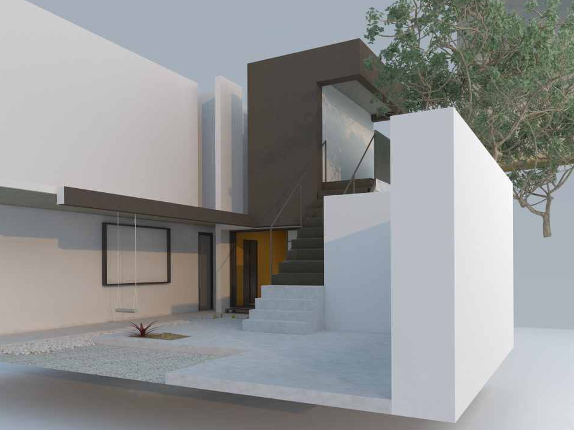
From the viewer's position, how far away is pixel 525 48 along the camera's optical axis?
8.36 meters

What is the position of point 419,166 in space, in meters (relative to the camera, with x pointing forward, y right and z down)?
(4.12, 1.02, -0.37)

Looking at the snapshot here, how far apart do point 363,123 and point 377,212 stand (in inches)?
241

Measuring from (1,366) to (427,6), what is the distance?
941 cm

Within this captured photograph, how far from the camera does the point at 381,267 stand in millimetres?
8350

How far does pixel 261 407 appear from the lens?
661 cm

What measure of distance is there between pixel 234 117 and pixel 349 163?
10.4 feet

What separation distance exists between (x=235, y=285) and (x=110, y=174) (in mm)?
4151

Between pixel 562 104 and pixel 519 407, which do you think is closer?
pixel 519 407

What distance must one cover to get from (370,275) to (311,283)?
1164 mm

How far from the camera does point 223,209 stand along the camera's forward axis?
13.0 meters

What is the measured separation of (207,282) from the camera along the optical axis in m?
13.7

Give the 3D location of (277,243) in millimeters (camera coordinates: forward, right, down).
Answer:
(15286, -285, 844)

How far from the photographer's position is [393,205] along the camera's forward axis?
4.19 meters

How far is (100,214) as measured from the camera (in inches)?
414

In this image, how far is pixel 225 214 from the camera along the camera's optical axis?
1112cm

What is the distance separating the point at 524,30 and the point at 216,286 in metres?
8.30

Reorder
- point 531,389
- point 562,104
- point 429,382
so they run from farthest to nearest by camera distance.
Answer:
point 562,104
point 531,389
point 429,382

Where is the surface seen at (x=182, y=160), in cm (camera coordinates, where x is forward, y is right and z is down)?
(1307, -255, -132)

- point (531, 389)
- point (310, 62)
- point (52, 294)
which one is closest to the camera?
point (531, 389)

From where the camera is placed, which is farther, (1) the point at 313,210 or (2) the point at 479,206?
(1) the point at 313,210

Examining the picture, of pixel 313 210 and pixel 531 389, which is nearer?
pixel 531 389

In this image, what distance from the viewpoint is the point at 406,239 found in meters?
4.11
